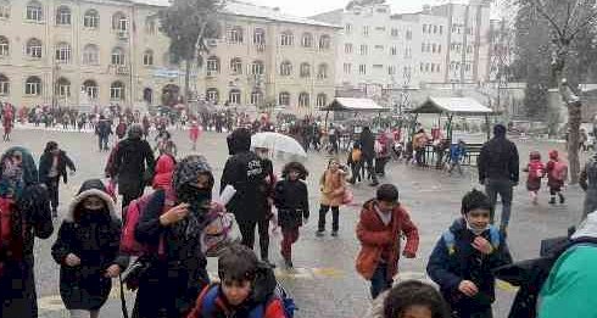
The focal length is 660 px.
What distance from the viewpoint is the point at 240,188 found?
7.76 meters

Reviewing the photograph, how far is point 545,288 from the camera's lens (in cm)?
202

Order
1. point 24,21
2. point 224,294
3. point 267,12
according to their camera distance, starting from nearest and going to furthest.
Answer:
1. point 224,294
2. point 24,21
3. point 267,12

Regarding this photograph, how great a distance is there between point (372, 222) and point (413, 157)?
69.6ft

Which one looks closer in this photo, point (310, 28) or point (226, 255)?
point (226, 255)

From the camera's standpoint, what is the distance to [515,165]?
10944 millimetres

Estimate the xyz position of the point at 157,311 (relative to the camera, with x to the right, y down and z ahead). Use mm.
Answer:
(-907, 981, 4243)

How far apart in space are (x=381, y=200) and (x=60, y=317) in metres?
3.15

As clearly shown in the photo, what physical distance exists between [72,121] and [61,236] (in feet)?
149

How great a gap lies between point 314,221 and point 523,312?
10171 mm

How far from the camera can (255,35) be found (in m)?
67.4

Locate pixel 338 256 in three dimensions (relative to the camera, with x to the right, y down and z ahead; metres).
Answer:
(0.55, 1.37, 9.35)

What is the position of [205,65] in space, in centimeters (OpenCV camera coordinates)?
(-927, -933, 6537)

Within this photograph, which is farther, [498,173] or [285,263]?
[498,173]

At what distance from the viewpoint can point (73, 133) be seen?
3987 cm

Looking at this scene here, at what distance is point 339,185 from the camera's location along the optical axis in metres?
10.8

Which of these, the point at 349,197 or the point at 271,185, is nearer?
the point at 271,185

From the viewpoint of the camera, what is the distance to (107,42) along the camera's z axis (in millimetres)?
60614

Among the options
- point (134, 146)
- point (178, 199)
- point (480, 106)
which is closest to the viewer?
point (178, 199)

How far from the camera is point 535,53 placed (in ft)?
120

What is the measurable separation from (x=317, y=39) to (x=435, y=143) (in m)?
46.3

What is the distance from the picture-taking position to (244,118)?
157 ft

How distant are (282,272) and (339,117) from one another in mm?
47472
